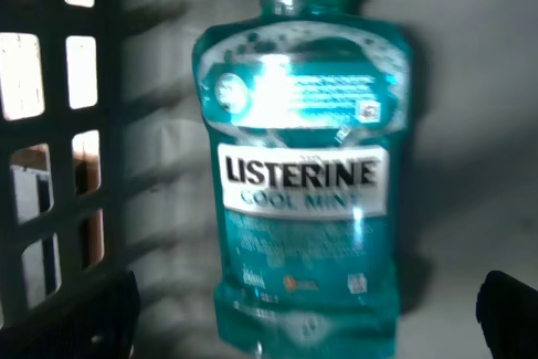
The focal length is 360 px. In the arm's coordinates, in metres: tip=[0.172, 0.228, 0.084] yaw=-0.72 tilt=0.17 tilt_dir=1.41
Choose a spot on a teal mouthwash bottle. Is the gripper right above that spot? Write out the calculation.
Teal mouthwash bottle: pixel (304, 69)
Where the gripper would land: (310, 236)
Offset right in the picture: about -0.003 m
Offset up in the picture: about 0.055 m
Picture right, in the arm's axes = (cos(yaw), sin(yaw)) = (cos(-0.72), sin(-0.72)) = (0.752, -0.659)
Picture up, in the arm's axes = (-sin(yaw), cos(yaw)) = (0.659, 0.752)
Move = offset right * picture right + offset up * picture up = -0.003 * (0.752, -0.659) + 0.055 * (0.659, 0.752) = (0.034, 0.043) m
Target = tip + move = (0.172, 0.228) + (0.034, 0.043) = (0.206, 0.271) m
Distance to move = sqrt(0.034^2 + 0.043^2) = 0.055 m
Lined up (within 0.02 m)? 0.055 >= 0.02, so no
